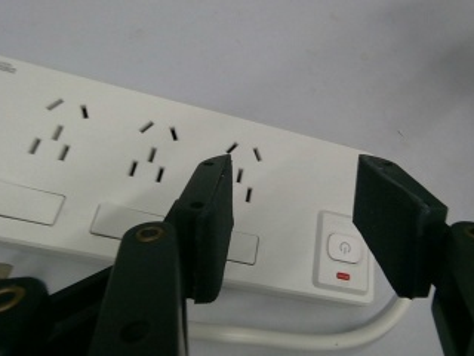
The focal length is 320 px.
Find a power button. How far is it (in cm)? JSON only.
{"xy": [342, 244], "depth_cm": 16.2}
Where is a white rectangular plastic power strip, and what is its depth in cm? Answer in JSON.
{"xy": [83, 150], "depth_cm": 15.0}
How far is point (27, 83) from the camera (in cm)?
15.5
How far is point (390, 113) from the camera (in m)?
0.239
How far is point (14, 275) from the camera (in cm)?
14.6
